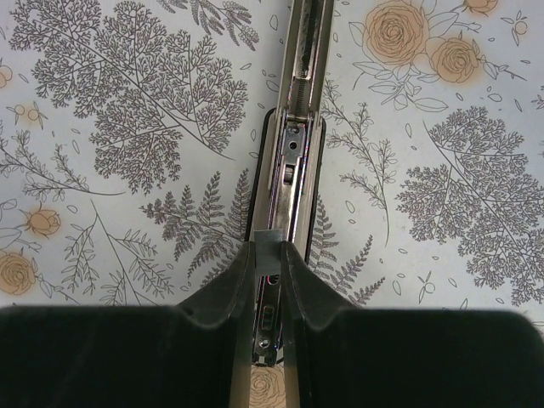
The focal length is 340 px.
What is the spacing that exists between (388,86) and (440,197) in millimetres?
76

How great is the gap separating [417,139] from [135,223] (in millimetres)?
183

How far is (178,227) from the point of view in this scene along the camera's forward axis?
0.209m

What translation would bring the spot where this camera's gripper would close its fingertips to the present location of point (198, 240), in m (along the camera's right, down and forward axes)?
(-0.045, 0.002, 0.061)

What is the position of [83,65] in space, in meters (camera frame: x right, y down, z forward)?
(-0.117, -0.088, 0.204)

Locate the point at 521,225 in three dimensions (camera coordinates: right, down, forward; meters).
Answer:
(0.157, 0.011, 0.208)

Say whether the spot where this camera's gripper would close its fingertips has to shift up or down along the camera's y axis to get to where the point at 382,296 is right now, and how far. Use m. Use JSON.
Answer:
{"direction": "down", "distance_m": 0.037}

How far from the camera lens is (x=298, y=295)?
3.41 inches

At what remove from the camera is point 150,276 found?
21.1cm

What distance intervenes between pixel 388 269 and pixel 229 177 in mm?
115

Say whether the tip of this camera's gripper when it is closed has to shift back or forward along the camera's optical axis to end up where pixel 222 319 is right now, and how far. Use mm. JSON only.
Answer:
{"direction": "back", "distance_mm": 81}

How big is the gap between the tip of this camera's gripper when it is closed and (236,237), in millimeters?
64

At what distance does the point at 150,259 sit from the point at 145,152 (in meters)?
0.067

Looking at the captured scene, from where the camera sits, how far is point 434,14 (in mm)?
201

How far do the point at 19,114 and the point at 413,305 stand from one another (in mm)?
276

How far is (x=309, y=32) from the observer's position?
174mm

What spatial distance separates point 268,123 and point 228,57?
0.048m

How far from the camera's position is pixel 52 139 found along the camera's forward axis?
0.207m

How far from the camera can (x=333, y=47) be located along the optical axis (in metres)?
0.203

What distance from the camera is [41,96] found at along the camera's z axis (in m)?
0.206

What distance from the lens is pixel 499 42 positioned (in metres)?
0.202

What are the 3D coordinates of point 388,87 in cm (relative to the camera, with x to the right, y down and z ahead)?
(7.1, -7.4, 20.4)
